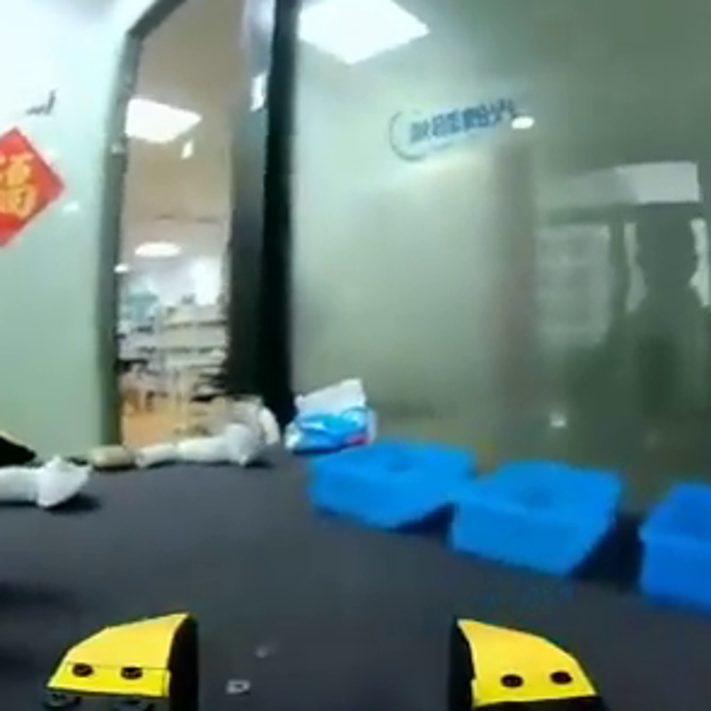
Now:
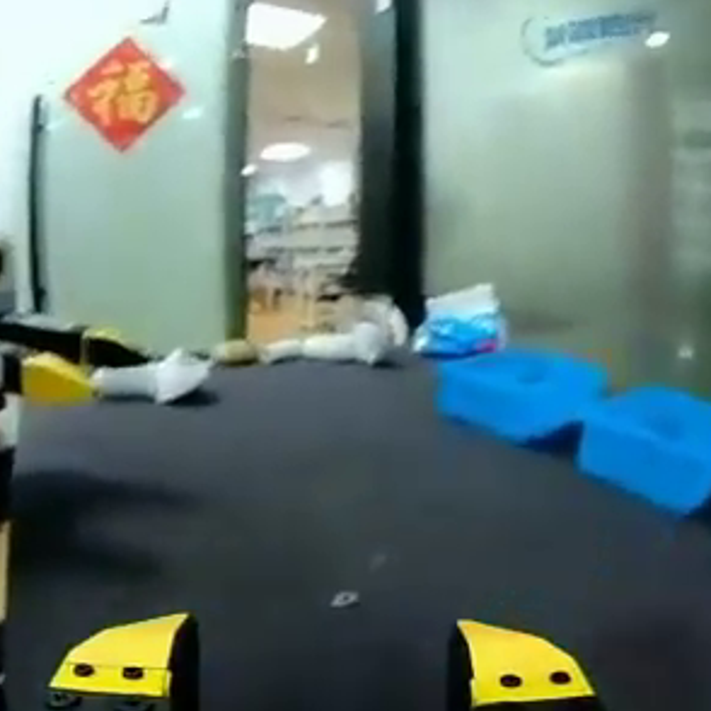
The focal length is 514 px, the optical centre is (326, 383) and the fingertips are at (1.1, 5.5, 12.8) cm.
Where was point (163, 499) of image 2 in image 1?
[46, 600]
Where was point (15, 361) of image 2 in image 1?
out of view
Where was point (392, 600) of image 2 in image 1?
[283, 687]
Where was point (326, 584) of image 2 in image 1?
[217, 675]
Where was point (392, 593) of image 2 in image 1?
[282, 680]
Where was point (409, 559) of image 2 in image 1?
[294, 647]
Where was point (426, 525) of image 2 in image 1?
[307, 614]
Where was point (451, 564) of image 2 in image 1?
[333, 648]
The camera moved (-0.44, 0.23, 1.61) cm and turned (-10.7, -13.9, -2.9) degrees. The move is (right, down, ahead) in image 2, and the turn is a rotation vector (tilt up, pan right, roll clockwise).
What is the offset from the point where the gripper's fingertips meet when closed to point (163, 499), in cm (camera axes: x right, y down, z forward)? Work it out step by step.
Same point in image 1: (46, 600)
Lens distortion: too large to triangulate
Depth by eye: about 33.7 cm
Right of the camera: about -11.3 cm
Down from the camera: about 8.0 cm
Offset = (right, down, depth) - fingertips = (-11.3, 8.0, 33.7) - (1.1, 5.5, 12.8) = (-12.4, 2.5, 20.9) cm
Would closing now pinch that exact spot? no
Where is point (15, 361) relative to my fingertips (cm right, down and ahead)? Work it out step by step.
Same point in image 1: out of view, so can't triangulate
Depth by eye: about 26.0 cm
Right of the camera: about -18.1 cm
Down from the camera: about -1.3 cm
Offset = (right, down, depth) - fingertips = (-18.1, -1.3, 26.0) - (1.1, 5.5, 12.8) = (-19.2, -6.8, 13.2) cm
Would closing now pinch that exact spot? no
